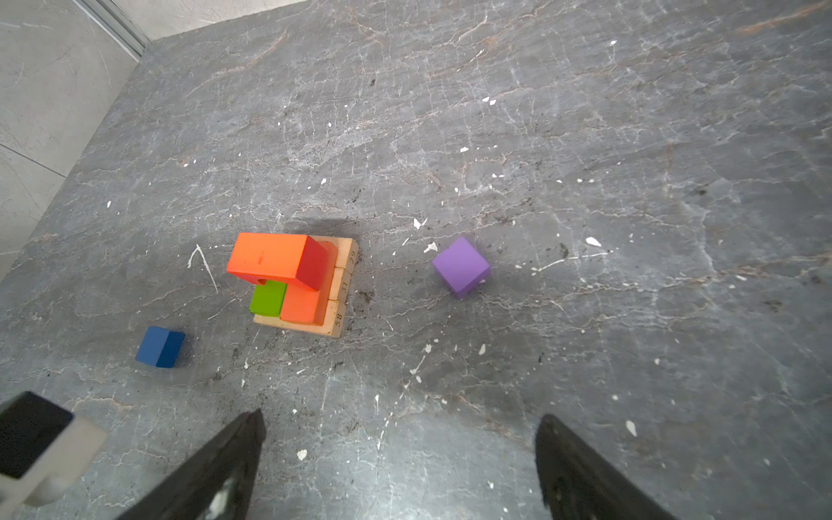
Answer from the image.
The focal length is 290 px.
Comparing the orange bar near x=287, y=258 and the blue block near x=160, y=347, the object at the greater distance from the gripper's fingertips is the blue block.
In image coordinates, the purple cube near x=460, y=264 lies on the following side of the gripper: right.
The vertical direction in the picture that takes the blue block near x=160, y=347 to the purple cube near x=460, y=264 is up.
